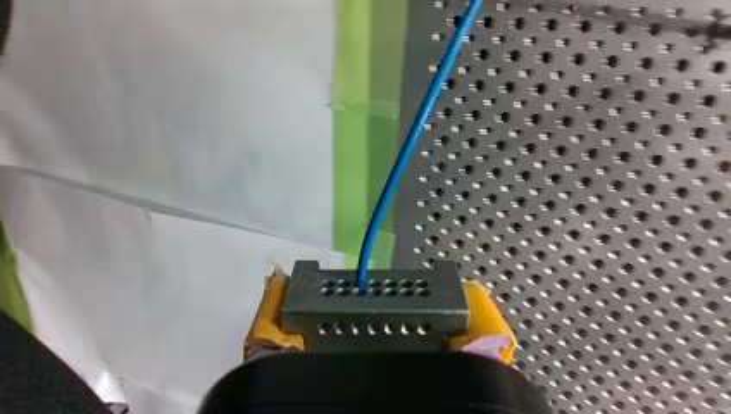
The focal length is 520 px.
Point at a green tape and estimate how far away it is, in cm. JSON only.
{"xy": [371, 21], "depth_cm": 36.0}
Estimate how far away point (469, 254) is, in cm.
40.8
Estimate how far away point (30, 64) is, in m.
0.46
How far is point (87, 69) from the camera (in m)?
0.45
